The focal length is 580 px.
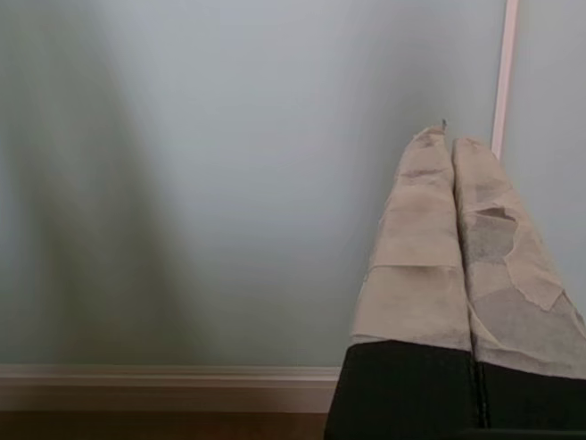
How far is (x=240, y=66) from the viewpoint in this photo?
642 millimetres

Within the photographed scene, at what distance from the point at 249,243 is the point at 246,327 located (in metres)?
0.15

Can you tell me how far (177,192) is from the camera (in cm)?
74.9

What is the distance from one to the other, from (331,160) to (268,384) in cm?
40.3

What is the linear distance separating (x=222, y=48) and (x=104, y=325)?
469mm

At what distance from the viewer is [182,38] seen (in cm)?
63.6

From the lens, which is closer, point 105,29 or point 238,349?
point 105,29

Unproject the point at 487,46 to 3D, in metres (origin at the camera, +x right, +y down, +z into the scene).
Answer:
(0.206, -0.184, 0.581)

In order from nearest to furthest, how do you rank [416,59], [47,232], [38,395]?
[416,59], [47,232], [38,395]

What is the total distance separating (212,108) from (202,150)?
5.7cm

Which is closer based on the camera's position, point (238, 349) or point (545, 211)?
point (545, 211)

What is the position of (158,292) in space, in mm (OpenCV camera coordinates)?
(-180, 98, 851)

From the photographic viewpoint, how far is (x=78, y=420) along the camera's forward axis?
0.99 meters

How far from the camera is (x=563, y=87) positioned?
23.23 inches

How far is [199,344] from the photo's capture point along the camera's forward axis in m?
0.90

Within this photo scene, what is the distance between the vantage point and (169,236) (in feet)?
2.59

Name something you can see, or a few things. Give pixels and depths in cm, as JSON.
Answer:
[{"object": "vertical frame strip", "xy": [510, 38], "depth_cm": 57.0}]

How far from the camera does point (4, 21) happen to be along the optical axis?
65.6cm
